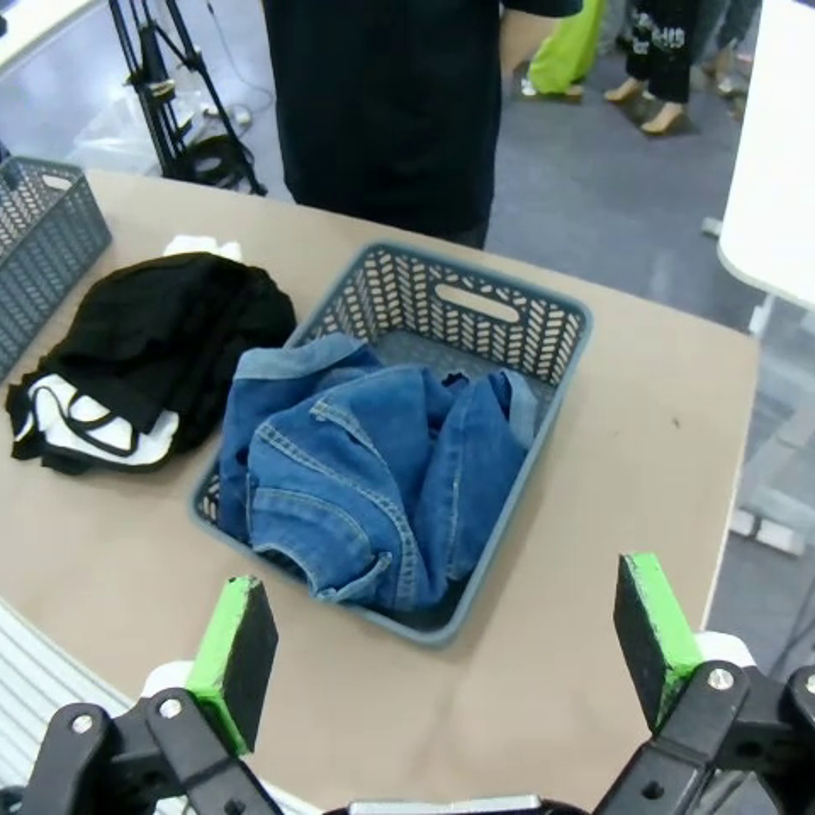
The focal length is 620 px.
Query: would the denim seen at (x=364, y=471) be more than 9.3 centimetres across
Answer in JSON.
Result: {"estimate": true}
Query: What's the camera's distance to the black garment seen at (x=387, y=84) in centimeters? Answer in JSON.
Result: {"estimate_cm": 65.3}
